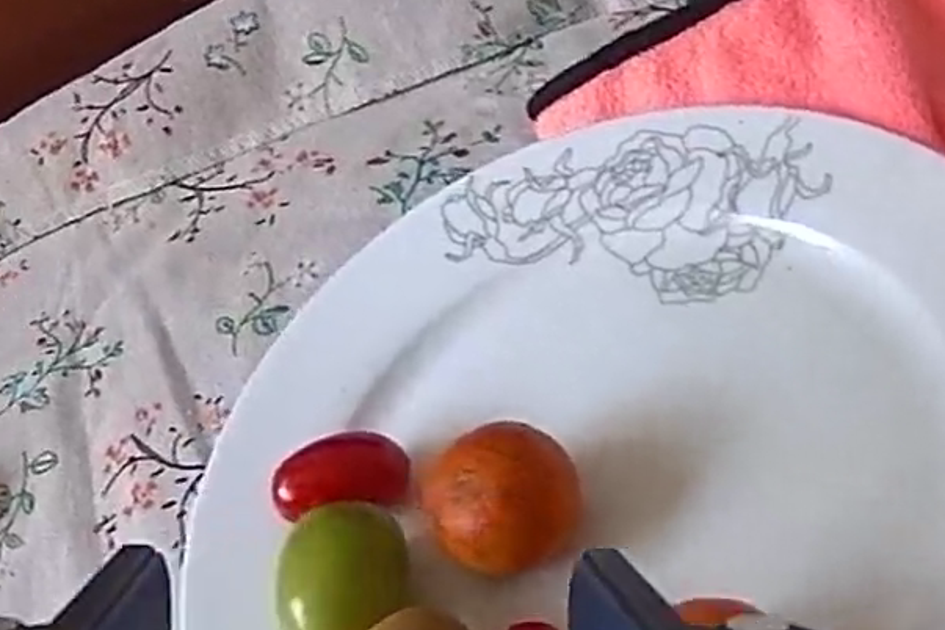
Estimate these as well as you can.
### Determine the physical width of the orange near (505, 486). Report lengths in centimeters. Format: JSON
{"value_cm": 3.1}

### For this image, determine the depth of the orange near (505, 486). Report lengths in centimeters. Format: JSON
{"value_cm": 22.2}

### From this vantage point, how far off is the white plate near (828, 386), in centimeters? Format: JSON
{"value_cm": 22.9}

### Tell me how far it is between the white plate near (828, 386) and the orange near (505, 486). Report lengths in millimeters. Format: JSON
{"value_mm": 72}

